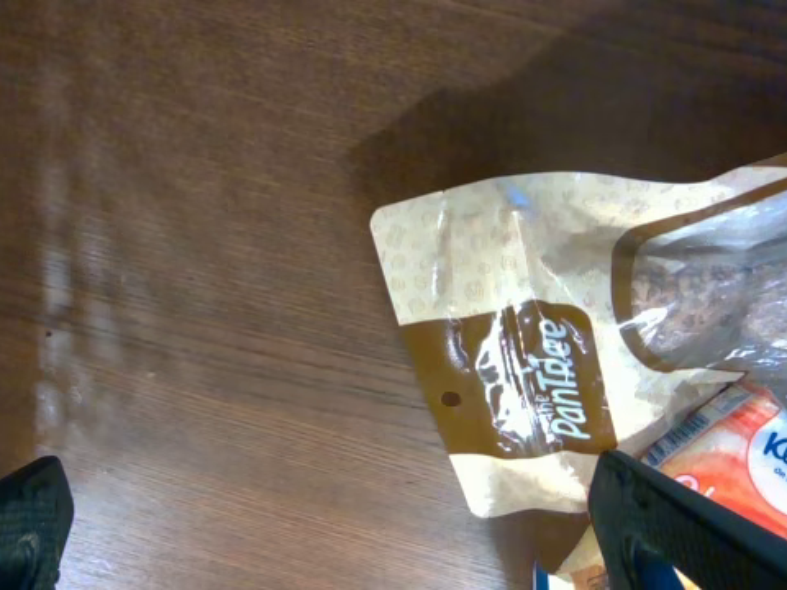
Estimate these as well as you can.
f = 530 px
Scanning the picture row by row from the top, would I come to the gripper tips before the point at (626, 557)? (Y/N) Y.
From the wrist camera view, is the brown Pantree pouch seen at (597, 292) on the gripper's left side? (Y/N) N.
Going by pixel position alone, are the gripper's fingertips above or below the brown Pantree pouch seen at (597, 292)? Below.
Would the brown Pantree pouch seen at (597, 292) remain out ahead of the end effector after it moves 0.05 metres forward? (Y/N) Y.
